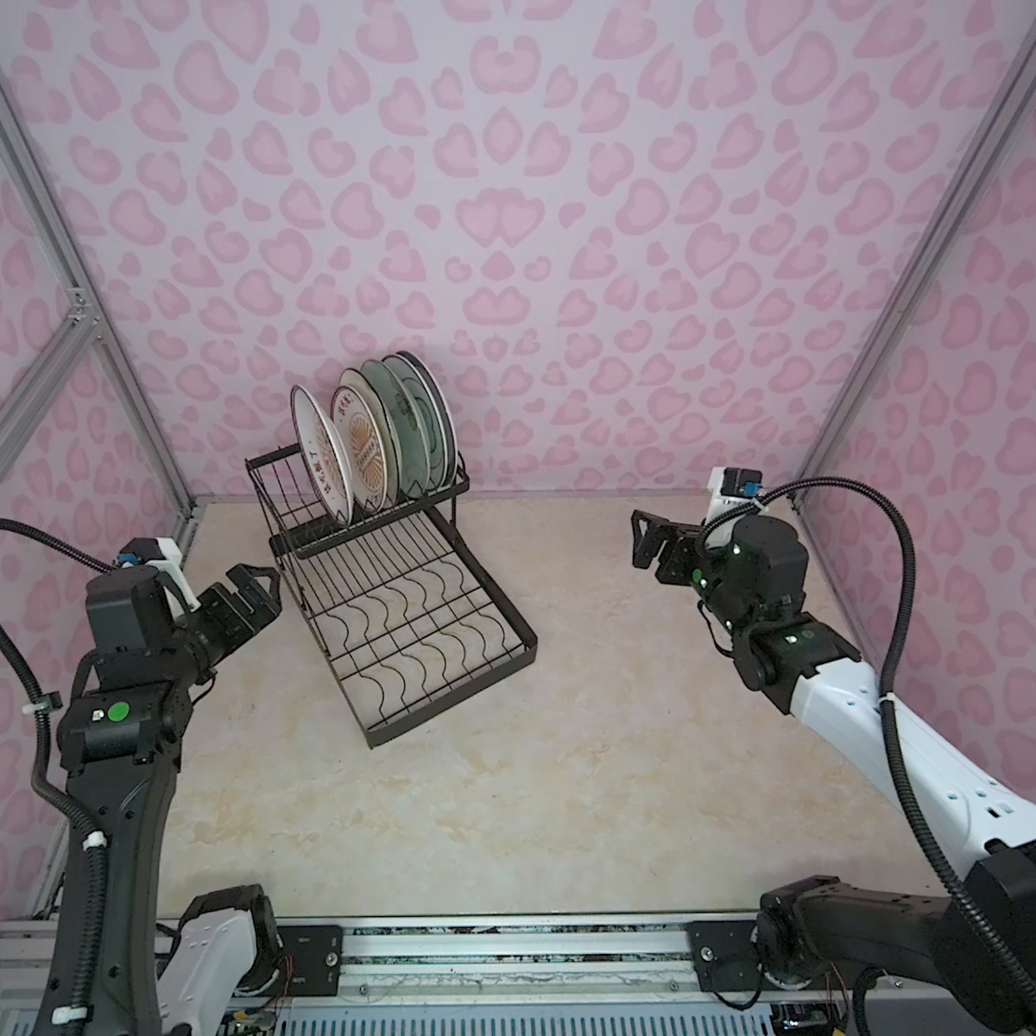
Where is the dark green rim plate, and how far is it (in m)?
(451, 449), 0.856 m
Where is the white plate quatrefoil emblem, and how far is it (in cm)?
(438, 472), 88.4 cm
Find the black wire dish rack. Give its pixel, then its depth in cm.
(426, 623), 103.5 cm
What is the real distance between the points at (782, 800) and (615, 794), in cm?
22.5
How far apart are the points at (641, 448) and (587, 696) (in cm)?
48.4
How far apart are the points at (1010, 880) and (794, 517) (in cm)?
87.9
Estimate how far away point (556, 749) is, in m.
0.917
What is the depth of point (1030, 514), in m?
0.794
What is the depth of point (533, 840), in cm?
83.9
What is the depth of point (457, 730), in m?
0.933
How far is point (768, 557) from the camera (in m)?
0.581
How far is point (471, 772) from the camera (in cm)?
89.7
